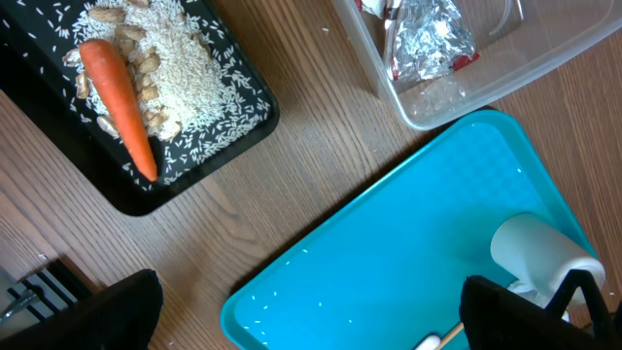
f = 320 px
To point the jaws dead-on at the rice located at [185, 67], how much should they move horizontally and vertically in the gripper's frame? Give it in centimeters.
Aligning the claw with the rice located at [185, 67] in the gripper frame takes 11.9 cm to the left and 3.4 cm up.
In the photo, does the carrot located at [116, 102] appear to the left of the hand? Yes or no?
yes
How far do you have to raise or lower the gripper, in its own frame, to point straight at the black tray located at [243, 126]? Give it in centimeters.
For the arm to point straight at the black tray located at [243, 126], its up/down shift in gripper coordinates is 2.5 cm down.
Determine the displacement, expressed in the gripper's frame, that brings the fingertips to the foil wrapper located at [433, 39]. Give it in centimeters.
The gripper should go 11.0 cm to the right, 5.8 cm up and 23.8 cm forward.
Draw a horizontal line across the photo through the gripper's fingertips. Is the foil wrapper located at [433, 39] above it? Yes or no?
Yes.
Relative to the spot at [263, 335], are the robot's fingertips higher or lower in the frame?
In the frame, the robot's fingertips appear higher than the spot at [263, 335].
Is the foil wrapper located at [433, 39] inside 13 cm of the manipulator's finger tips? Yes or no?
no
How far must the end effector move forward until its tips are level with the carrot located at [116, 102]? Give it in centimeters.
About 20.5 cm, forward only.
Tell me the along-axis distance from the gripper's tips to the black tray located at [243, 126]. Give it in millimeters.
Roughly 240 mm.
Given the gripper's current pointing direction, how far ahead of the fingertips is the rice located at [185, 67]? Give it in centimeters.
The rice located at [185, 67]: 23.8 cm.
